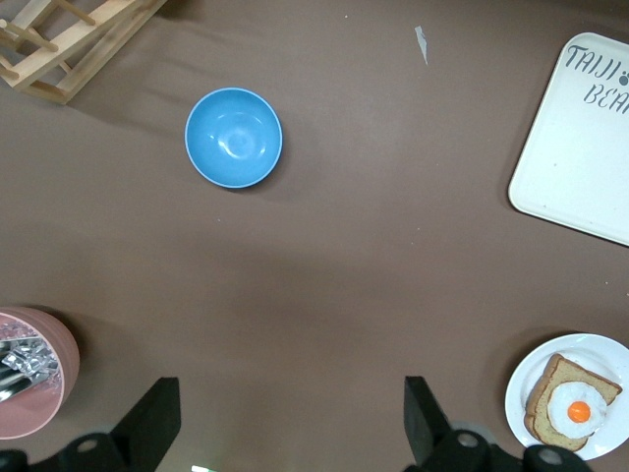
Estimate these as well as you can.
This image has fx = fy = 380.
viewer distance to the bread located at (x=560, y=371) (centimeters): 57.5
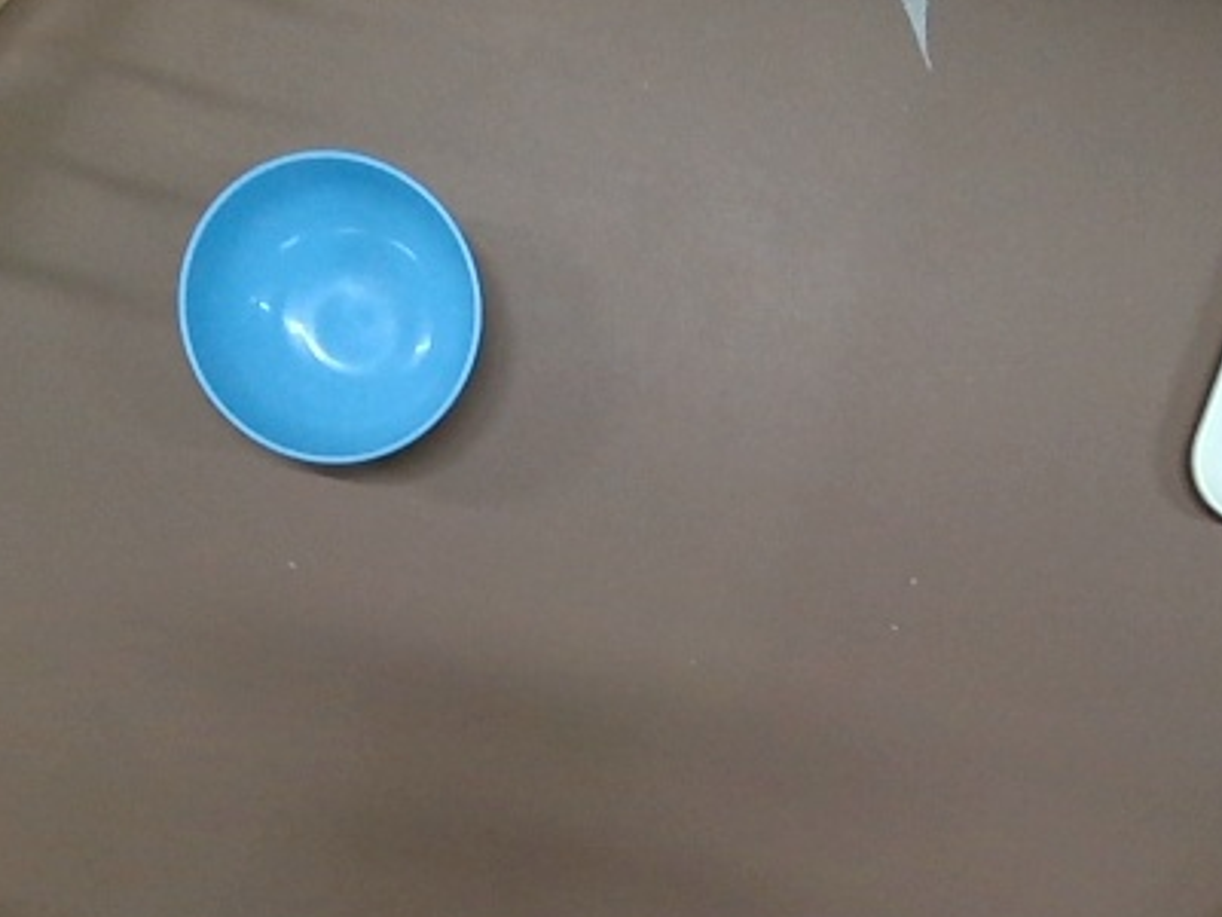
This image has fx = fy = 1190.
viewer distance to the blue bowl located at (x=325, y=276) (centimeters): 54.9
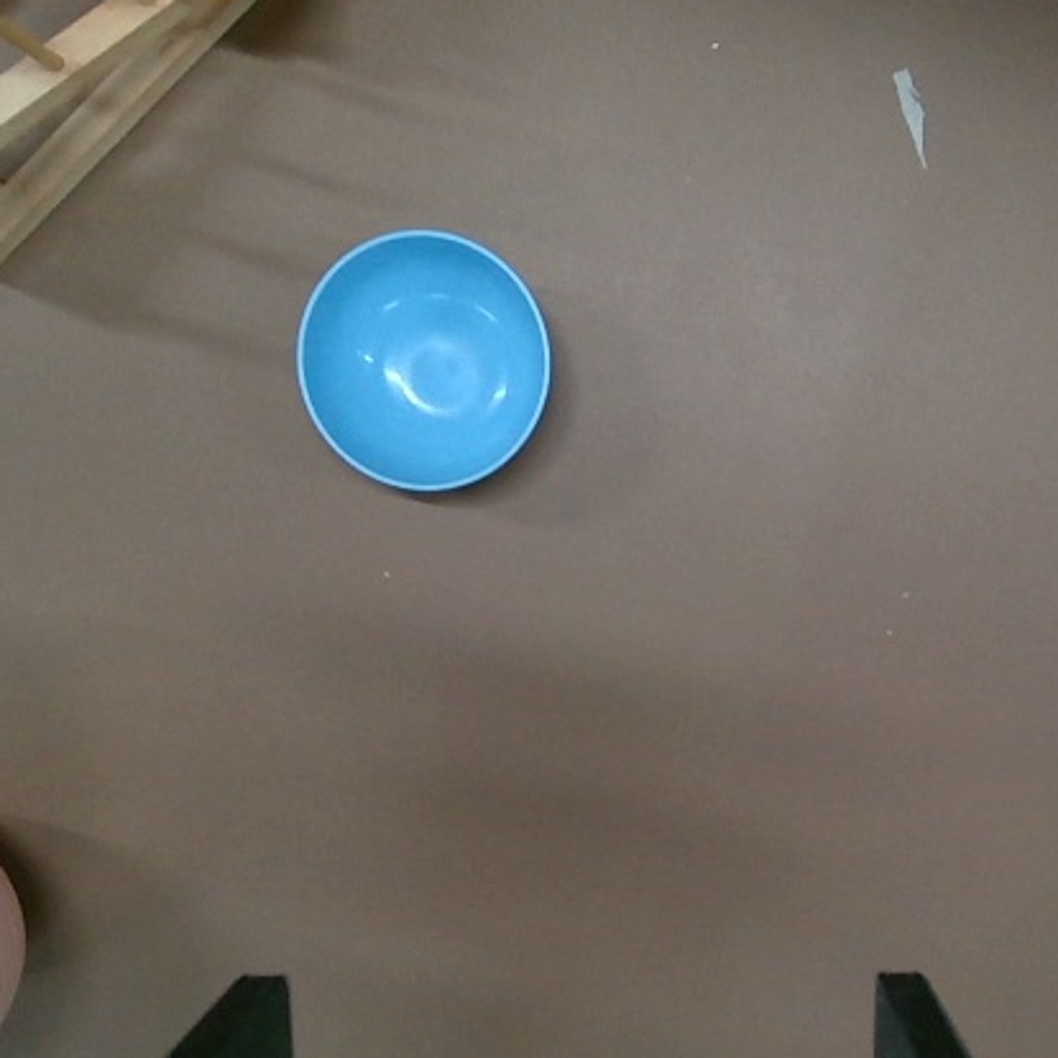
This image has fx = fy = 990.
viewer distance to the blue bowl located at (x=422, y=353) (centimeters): 55.4
